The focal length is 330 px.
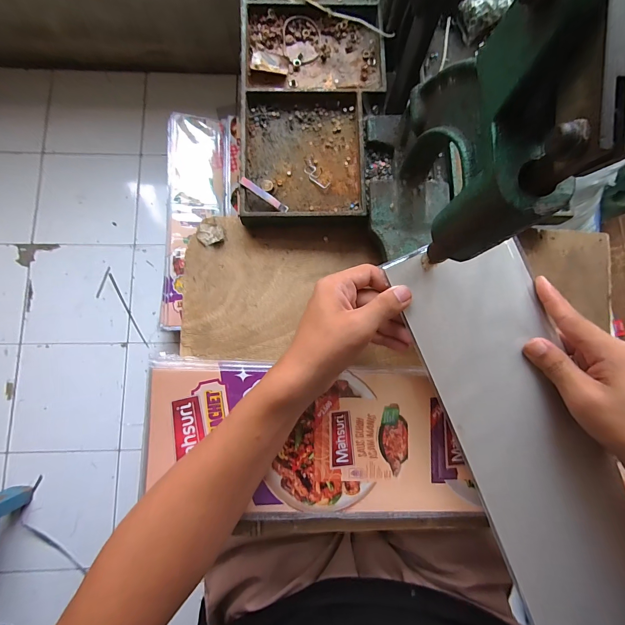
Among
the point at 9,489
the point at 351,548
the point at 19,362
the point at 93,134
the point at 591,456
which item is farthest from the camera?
the point at 93,134

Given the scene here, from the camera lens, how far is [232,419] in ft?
0.82

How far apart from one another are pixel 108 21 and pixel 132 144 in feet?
1.23

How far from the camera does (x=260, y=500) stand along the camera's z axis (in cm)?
29.9

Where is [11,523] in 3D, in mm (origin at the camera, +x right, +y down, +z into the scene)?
(-921, 646, 996)

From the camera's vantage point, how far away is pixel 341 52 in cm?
37.9

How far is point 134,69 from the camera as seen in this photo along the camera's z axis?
1262 mm

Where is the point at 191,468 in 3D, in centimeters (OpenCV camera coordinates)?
(-9.0, 11.7, 24.4)

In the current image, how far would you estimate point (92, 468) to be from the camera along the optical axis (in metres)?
1.02

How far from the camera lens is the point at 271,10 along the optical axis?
0.38m

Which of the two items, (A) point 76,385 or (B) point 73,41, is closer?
(A) point 76,385

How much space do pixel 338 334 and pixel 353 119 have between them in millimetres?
260

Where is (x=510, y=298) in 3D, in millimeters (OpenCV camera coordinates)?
(181, -13, 299)

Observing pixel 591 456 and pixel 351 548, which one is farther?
pixel 351 548

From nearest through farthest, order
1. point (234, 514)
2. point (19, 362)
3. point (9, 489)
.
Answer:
point (234, 514), point (9, 489), point (19, 362)

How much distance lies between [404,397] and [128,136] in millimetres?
1348

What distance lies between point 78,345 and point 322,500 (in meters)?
1.06

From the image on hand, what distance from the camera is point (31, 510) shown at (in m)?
0.99

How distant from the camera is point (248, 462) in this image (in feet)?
0.82

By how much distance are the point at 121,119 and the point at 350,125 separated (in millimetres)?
1227

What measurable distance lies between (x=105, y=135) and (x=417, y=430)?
1.43 meters

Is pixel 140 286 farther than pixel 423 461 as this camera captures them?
Yes

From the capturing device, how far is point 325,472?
0.30 meters
